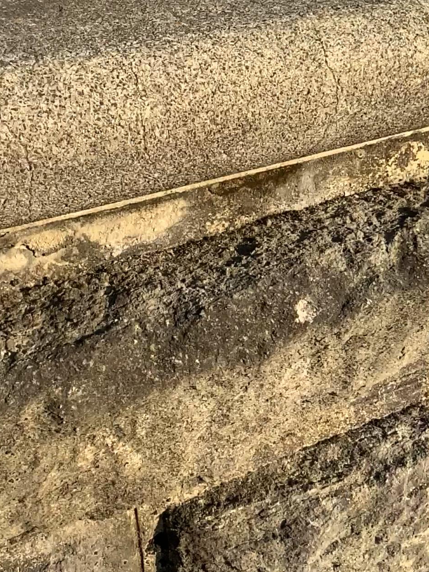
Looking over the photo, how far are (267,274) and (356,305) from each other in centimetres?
12

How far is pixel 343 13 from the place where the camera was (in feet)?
2.43

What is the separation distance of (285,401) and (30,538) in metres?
0.37

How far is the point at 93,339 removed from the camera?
723mm

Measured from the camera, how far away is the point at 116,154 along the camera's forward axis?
64 centimetres

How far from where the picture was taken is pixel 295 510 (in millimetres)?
1090

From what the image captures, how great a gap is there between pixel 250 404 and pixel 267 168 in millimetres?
283

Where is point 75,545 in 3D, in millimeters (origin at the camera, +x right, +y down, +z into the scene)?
(-191, 356, 1006)

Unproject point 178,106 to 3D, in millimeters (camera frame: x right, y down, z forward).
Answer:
(-32, -161, 648)

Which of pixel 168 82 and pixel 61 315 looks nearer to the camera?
pixel 168 82

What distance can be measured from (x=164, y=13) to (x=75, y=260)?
0.93ft

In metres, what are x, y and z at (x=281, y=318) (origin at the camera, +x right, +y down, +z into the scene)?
(0.07, 0.04, 0.79)

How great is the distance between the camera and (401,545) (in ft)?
4.05

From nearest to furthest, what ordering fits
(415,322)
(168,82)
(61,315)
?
(168,82)
(61,315)
(415,322)

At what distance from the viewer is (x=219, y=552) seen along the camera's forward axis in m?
1.09

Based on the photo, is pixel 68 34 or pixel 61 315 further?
pixel 61 315

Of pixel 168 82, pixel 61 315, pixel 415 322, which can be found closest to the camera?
pixel 168 82

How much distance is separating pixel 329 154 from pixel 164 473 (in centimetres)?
45

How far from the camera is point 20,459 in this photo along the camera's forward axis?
0.74 meters

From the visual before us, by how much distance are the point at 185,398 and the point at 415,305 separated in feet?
1.06

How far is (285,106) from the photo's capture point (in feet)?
2.30

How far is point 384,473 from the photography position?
3.82 feet
